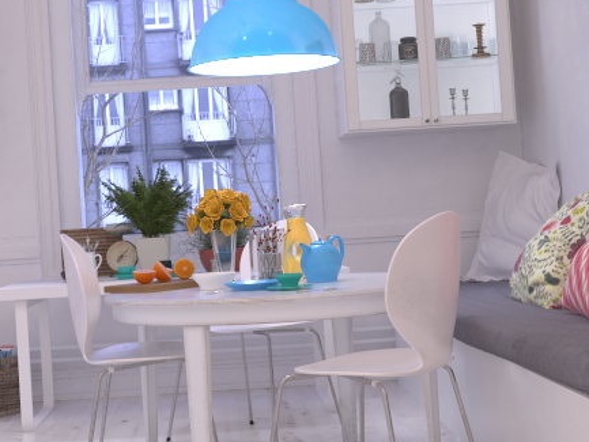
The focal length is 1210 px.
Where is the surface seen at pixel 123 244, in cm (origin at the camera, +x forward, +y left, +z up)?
(568, 81, -11)

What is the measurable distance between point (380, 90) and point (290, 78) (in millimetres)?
603

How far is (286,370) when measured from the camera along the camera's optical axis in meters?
6.16

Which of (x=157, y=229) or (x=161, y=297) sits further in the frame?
(x=157, y=229)

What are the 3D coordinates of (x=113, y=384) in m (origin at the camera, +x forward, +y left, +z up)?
(6.10, 0.92, -0.83)

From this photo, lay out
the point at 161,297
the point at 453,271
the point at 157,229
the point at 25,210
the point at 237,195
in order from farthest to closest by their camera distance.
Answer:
the point at 25,210, the point at 157,229, the point at 237,195, the point at 161,297, the point at 453,271

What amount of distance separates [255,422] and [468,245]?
5.63ft

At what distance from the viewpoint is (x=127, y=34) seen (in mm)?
6262

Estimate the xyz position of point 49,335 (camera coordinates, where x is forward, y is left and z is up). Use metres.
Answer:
(5.77, 1.18, -0.55)

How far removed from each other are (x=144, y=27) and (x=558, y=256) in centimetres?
288

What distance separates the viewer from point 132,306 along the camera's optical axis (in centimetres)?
366

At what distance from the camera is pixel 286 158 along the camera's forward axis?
6.20 metres

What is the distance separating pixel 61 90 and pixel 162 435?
2.09 m

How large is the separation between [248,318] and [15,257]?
2865 mm

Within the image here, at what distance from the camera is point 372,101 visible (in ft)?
19.0

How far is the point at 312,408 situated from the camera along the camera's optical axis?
5362 millimetres

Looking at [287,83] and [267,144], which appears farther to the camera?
[267,144]

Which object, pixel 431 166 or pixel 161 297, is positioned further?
pixel 431 166

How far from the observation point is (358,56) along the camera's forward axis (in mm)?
5793

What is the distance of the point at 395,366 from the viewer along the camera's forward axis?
11.0ft

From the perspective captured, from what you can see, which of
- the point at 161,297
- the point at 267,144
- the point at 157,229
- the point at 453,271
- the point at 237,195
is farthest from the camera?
the point at 267,144

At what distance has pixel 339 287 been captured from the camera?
145 inches

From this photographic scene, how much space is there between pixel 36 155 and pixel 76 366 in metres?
1.09
